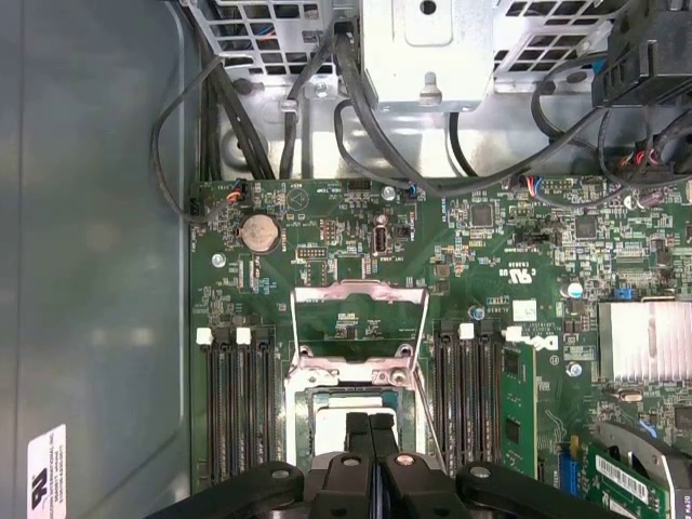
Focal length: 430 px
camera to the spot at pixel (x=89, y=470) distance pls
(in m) 0.146 metres
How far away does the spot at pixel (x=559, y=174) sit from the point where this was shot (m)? 0.249 metres
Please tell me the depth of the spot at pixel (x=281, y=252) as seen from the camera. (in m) 0.238 metres
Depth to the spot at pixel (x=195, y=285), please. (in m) 0.237 metres
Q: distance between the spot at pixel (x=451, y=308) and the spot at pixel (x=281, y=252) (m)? 0.099 metres
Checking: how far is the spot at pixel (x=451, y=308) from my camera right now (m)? 0.236 metres
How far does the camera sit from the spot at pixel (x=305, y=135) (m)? 0.255 metres
